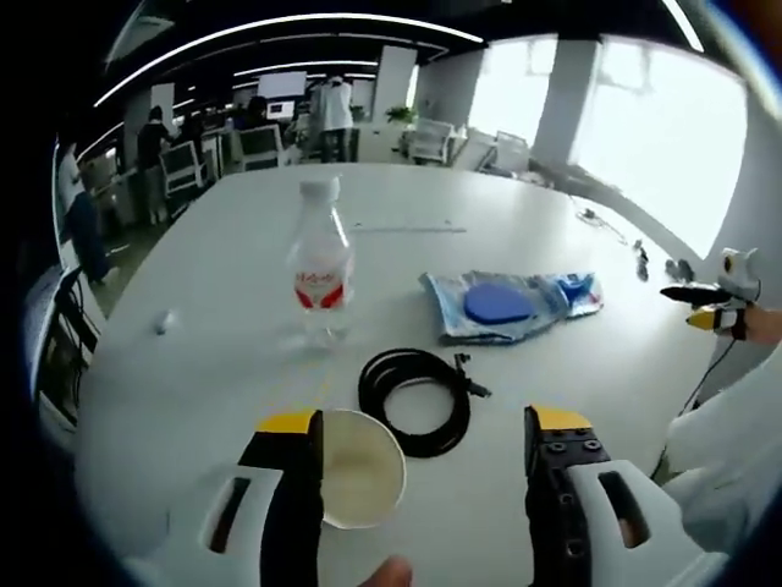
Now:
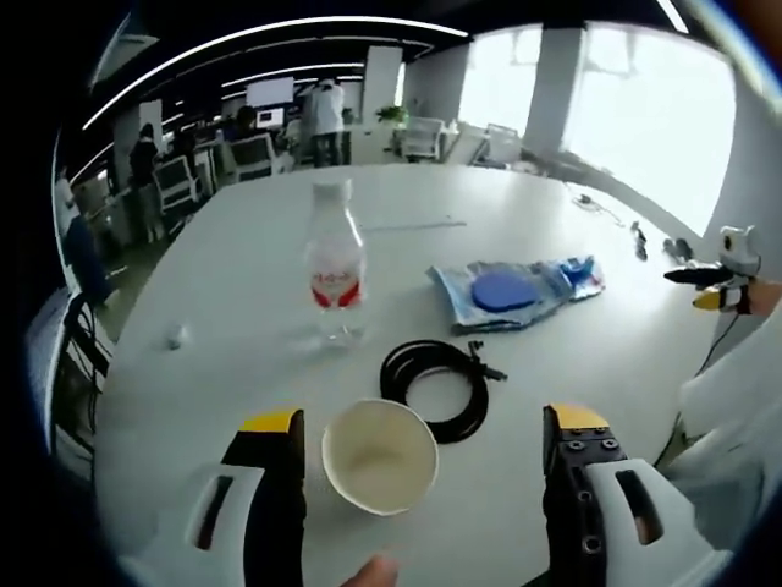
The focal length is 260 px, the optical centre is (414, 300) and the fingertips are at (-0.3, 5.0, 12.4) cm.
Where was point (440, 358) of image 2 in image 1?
[424, 369]
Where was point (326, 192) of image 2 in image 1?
[314, 190]
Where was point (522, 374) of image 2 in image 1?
[509, 390]
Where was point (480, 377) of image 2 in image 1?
[464, 391]
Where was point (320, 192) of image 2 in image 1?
[308, 190]
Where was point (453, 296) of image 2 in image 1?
[444, 305]
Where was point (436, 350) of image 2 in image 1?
[420, 360]
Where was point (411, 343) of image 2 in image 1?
[393, 350]
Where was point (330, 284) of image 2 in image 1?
[312, 284]
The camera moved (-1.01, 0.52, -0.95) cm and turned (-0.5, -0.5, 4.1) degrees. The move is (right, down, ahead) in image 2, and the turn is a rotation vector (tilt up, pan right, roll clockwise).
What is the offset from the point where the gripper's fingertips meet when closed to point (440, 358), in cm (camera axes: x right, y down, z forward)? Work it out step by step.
In image 1: (424, 369)
Lens distortion: small
Corrected for the turn = (424, 369) rotated by (0.5, 0.5, -4.1) degrees = (431, 366)
Parallax in x = 431 - 440 = -9 px, too small to triangulate
Depth by eye: about 27.2 cm
Right of the camera = (x - centre x) * depth / focal length = (440 - 414) * 27.2 / 260 = 2.7 cm
Down from the camera = (y - centre y) * depth / focal length = (358 - 300) * 27.2 / 260 = 6.1 cm
Offset = (right, down, depth) - fingertips = (2.7, 6.1, 27.2) - (-0.3, 5.0, 12.4) = (3.0, 1.1, 14.8) cm
Would closing now pinch that exact spot? no
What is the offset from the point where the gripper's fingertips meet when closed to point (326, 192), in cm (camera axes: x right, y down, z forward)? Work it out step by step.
In image 1: (314, 190)
Lens distortion: too large to triangulate
Depth by eye: about 17.7 cm
Right of the camera: about -6.7 cm
Down from the camera: about -8.2 cm
Offset = (right, down, depth) - fingertips = (-6.7, -8.2, 17.7) - (-0.3, 5.0, 12.4) = (-6.4, -13.2, 5.3) cm
Would closing now pinch that exact spot? no
